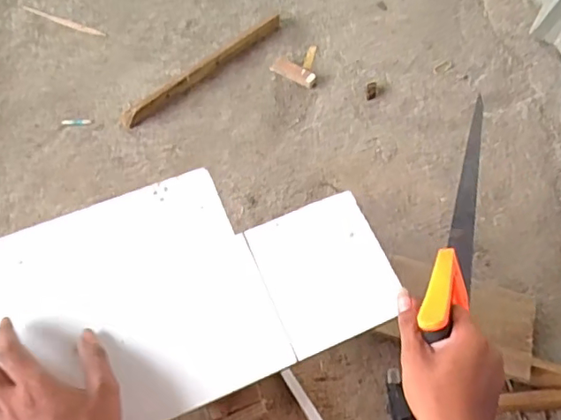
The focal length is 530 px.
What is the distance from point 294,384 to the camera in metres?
0.708

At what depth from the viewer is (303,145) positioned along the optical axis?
2.937 feet

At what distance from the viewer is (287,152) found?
0.889 metres

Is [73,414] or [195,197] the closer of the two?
[73,414]

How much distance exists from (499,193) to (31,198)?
0.745m

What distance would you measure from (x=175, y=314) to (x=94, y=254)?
0.104 m

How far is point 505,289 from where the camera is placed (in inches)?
30.02

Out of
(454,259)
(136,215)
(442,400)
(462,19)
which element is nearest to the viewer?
(442,400)

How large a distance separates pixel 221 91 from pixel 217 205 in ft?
1.452

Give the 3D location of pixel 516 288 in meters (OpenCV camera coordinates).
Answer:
(0.342, 0.113, 0.766)

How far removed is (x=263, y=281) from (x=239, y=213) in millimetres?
346

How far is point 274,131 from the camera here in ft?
2.983

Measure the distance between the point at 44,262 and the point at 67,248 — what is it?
24 millimetres

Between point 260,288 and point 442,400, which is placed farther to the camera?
point 260,288

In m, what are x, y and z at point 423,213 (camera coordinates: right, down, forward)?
(0.223, 0.005, 0.826)

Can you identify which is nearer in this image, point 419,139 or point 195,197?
point 195,197

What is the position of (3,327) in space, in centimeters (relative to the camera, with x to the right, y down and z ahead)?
(-23.3, 9.9, 45.6)

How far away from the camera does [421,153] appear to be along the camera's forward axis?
0.874m

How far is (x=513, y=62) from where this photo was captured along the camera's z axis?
95.8 centimetres

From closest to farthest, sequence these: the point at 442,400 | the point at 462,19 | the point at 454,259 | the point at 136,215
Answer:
the point at 442,400, the point at 454,259, the point at 136,215, the point at 462,19

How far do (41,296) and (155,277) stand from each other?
0.340 ft

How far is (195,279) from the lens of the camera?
20.35 inches

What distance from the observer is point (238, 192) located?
85.5 cm
